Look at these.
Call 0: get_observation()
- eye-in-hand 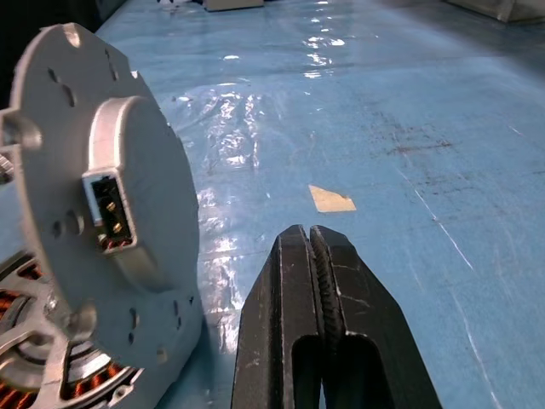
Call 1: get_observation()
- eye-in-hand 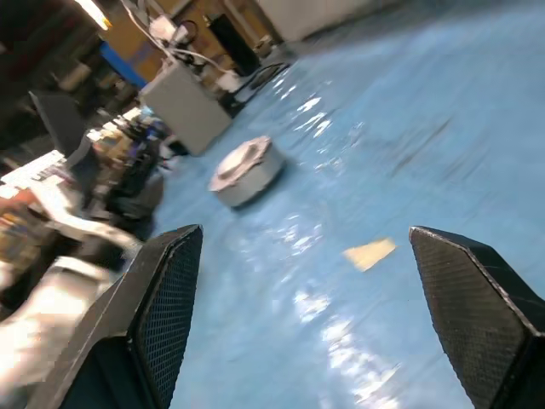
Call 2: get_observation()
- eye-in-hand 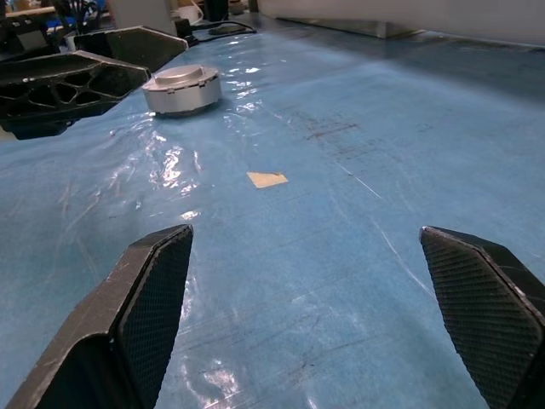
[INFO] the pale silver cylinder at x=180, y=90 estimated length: 8.4 centimeters
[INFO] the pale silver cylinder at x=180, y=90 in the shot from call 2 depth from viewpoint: 36.1 centimeters
